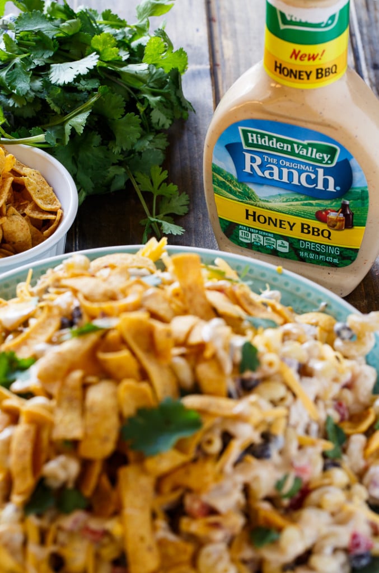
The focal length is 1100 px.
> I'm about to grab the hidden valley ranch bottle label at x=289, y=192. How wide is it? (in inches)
Side to side, the width of the hidden valley ranch bottle label at x=289, y=192 is about 3 in.
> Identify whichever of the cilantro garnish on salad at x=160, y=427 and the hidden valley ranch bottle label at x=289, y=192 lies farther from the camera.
Between the hidden valley ranch bottle label at x=289, y=192 and the cilantro garnish on salad at x=160, y=427, the one that lies farther from the camera is the hidden valley ranch bottle label.
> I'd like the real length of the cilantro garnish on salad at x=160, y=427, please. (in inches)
The real-world length of the cilantro garnish on salad at x=160, y=427 comes to approximately 1 in.
